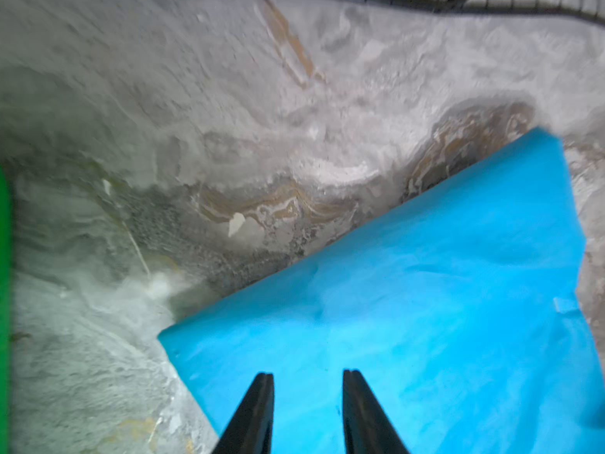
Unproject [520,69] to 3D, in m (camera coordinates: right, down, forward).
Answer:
(0.139, -0.094, 0.166)

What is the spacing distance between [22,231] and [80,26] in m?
0.090

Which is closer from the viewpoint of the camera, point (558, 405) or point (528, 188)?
point (528, 188)

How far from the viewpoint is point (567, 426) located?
174 mm

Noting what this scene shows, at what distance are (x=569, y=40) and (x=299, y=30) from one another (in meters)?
0.182

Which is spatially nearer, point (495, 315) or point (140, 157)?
point (140, 157)

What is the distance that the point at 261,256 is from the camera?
0.146m

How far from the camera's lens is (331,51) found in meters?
0.141

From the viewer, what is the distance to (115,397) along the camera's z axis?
13.9cm

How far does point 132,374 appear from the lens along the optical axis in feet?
0.456

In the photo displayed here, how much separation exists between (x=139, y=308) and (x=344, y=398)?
0.110 meters

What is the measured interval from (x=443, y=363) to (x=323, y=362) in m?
0.078

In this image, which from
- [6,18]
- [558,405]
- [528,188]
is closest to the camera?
[6,18]

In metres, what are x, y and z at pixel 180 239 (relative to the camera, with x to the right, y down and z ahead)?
(-0.063, 0.006, 0.136)

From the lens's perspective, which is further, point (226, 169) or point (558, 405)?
point (558, 405)

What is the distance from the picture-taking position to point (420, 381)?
14.8 centimetres

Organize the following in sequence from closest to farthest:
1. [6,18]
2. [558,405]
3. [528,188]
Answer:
1. [6,18]
2. [528,188]
3. [558,405]

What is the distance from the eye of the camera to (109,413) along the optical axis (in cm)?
13.9

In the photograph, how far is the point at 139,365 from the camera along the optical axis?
139 millimetres

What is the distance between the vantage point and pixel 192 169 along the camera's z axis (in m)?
0.134

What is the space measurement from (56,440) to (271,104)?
199mm

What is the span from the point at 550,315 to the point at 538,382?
0.144 ft

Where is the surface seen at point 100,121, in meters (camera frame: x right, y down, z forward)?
(-0.093, -0.046, 0.124)
